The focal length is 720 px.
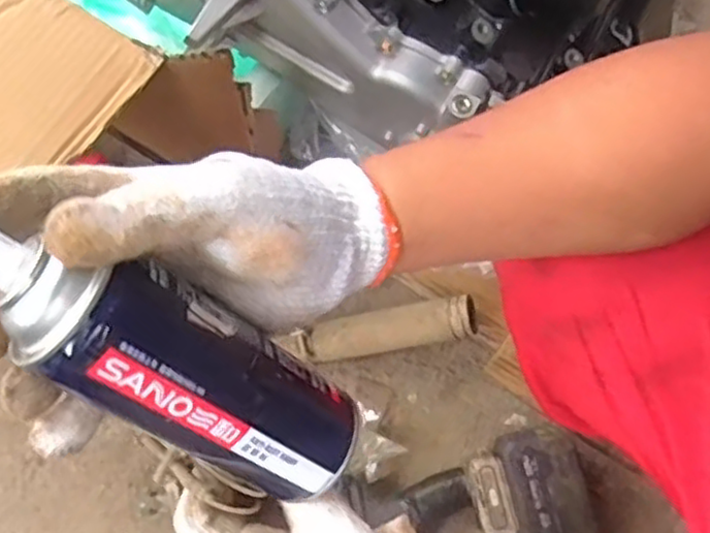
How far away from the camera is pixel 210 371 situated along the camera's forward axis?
280mm

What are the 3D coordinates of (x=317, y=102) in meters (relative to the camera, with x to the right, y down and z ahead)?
(-0.037, -0.161, 0.708)

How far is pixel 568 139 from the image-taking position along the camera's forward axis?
0.323m

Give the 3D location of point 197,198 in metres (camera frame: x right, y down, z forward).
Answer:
(-0.057, -0.024, 0.259)

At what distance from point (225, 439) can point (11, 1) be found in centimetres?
40.2

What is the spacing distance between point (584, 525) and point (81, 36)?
0.601 m

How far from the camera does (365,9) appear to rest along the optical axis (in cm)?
60.0

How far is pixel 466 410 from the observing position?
77.5cm

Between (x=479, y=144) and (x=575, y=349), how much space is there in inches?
5.93

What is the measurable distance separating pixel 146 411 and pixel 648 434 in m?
0.297

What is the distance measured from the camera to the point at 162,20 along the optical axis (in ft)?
2.332

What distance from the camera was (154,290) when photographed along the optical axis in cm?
26.9

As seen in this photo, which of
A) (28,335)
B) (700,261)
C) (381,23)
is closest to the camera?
(28,335)

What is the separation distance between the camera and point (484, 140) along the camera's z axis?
1.087ft

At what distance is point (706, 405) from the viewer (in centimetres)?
40.1

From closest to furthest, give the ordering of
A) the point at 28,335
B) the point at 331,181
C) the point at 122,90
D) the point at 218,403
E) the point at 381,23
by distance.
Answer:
1. the point at 28,335
2. the point at 218,403
3. the point at 331,181
4. the point at 122,90
5. the point at 381,23

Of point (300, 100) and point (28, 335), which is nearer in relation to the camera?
point (28, 335)

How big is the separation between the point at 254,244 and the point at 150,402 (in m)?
0.071

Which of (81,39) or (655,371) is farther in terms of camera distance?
(81,39)

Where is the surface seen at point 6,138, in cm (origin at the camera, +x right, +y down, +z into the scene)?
(-24.8, -9.1, 51.1)

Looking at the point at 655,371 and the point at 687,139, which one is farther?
the point at 655,371

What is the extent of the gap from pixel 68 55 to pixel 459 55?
307mm

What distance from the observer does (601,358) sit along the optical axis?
0.409 m
